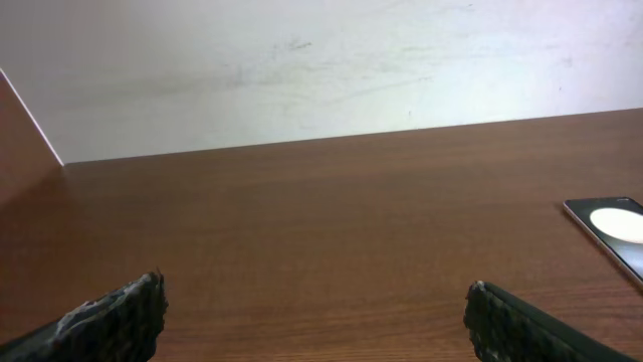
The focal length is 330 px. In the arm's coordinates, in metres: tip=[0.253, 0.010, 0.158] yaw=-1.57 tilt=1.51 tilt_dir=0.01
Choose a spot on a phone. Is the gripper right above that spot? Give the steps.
Phone: at (608, 216)
Going straight down, the gripper lands: below the picture
Offset right in the picture: about 0.288 m
Offset up in the picture: about 0.218 m
Picture right, in the arm's axes = (cos(yaw), sin(yaw)) = (cos(-1.57), sin(-1.57)) = (0.001, -1.000)
Picture up, in the arm's axes = (-sin(yaw), cos(yaw)) = (1.000, 0.001)
Move = offset right * picture right + offset up * picture up = 0.288 * (0.001, -1.000) + 0.218 * (1.000, 0.001) = (0.218, -0.288) m
Target = tip + move = (0.253, 0.010) + (0.218, -0.288) = (0.471, -0.278) m
Length of the move = sqrt(0.218^2 + (-0.288)^2) = 0.361 m
Lined up (within 0.02 m)? 0.361 >= 0.02, so no
